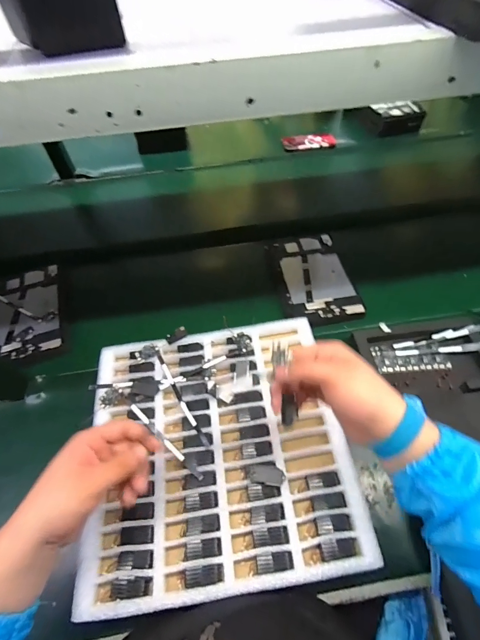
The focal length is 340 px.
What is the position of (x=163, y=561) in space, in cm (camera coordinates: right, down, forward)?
(-8.8, 27.8, 38.9)

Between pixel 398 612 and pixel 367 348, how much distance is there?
37.3 centimetres

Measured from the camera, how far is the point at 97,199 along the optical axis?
113.3cm

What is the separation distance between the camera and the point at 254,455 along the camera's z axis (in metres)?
0.449

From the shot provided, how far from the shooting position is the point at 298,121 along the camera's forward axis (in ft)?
5.259

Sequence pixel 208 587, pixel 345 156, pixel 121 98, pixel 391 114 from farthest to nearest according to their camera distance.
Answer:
1. pixel 345 156
2. pixel 391 114
3. pixel 208 587
4. pixel 121 98

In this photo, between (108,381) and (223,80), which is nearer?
(223,80)

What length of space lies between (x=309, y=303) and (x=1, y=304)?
2.122 ft

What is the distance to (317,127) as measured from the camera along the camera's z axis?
162.0cm

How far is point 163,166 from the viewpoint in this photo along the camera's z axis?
1156 millimetres

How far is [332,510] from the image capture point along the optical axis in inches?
15.97

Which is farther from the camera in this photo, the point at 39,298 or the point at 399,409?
the point at 39,298

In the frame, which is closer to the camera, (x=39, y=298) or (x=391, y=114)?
(x=39, y=298)

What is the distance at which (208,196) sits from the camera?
1.421m

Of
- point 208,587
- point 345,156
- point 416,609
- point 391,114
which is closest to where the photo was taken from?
point 208,587

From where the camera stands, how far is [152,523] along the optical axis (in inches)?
16.18

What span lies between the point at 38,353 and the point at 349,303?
2.019ft

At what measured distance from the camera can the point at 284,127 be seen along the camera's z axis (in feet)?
5.244

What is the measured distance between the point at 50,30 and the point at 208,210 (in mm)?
1190

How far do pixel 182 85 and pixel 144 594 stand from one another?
0.516 metres

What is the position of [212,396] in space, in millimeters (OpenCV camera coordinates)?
(-41, 112, 497)

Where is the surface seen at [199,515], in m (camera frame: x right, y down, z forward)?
(-0.049, 0.239, 0.413)

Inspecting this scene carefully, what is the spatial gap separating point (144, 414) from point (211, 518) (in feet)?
0.544
